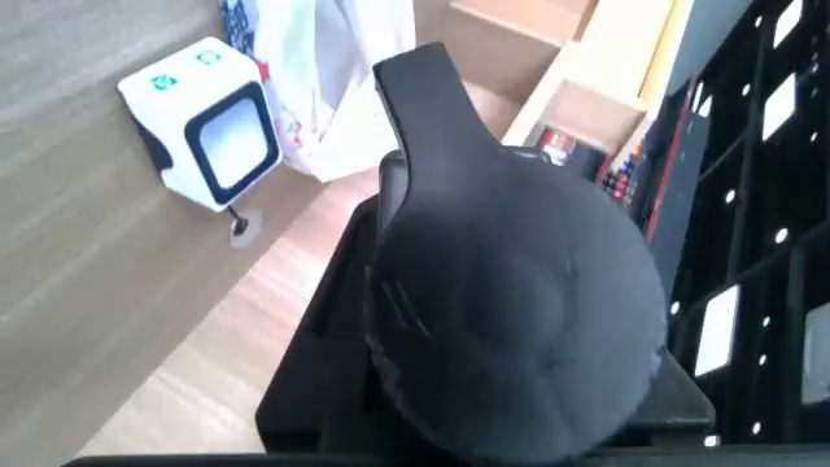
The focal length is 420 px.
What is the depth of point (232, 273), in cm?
55.9
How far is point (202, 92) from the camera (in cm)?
32.2
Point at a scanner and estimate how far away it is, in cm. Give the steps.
Pixel: (208, 136)
Edge pixels: (175, 52), (242, 192)
Apparent size = sqrt((242 - 175)^2 + (192 - 52)^2) = 155 px
Real size ≈ 12.7 cm
Depth = focal length * real size / apparent size = 420 * 12.7 / 155 = 34.4 cm
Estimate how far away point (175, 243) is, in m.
0.46
